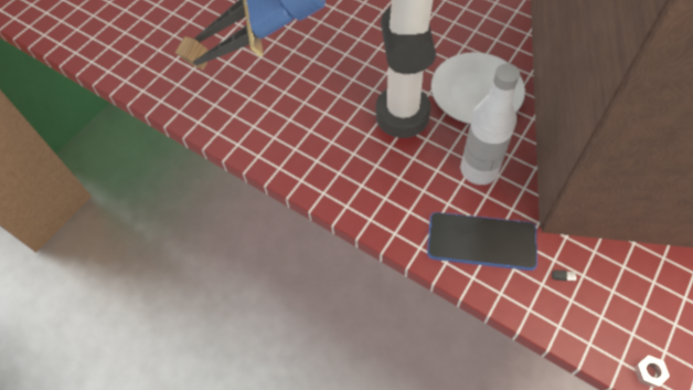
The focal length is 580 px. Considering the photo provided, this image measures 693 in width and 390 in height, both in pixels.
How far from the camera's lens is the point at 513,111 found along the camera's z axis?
78.1 cm

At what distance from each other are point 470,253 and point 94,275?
1.29 m

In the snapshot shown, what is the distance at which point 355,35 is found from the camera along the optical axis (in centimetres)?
107.7

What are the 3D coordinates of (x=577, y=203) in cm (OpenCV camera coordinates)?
(31.2, 1.2, 78.1)

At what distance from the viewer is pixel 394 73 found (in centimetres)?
85.5

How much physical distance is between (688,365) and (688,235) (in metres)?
0.18

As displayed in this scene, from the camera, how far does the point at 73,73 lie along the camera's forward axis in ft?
3.48

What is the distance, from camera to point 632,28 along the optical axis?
0.55 meters

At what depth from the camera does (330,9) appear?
43.83 inches

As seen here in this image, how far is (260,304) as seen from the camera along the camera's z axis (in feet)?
5.47

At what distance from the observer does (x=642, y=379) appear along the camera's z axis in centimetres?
75.0

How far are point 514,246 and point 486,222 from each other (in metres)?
0.05

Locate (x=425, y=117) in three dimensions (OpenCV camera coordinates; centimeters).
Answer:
(12.9, -12.6, 93.8)

